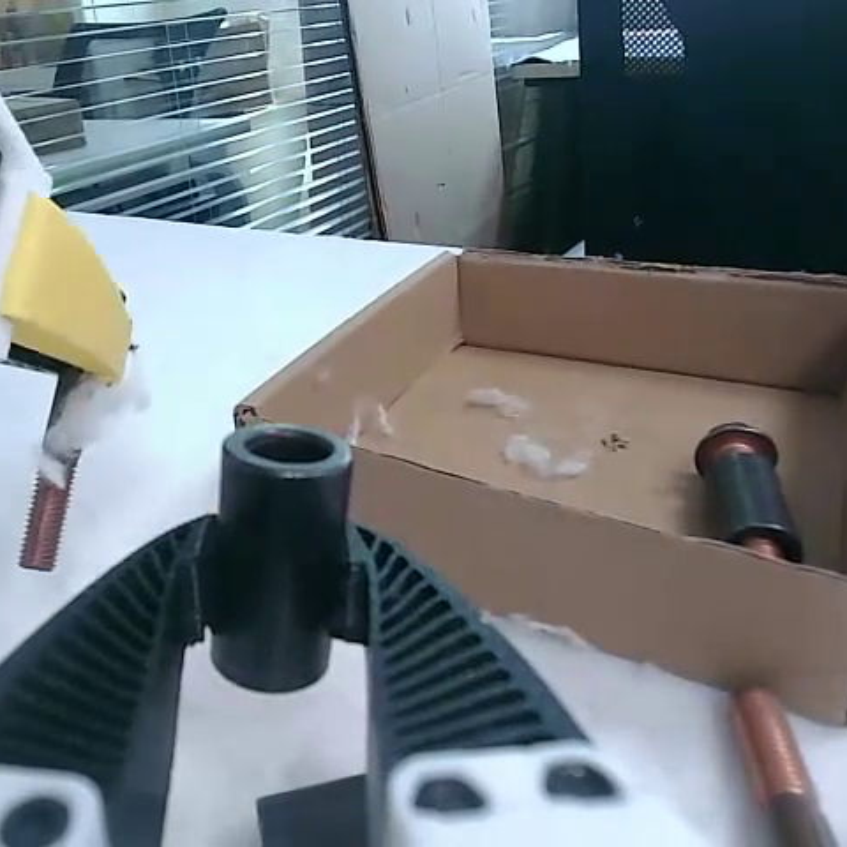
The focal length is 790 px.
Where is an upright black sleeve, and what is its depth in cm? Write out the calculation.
Pixel: (284, 549)
Edges: (270, 692), (279, 424)
Apparent size = sqrt((279 - 270)^2 + (692 - 424)^2) = 268 px
Actual size ≈ 4.2 cm
Distance from the camera = focal length * actual size / apparent size = 790 * 4.2 / 268 = 12.4 cm
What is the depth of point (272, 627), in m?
0.12
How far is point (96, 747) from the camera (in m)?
0.08
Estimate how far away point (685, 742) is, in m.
0.17
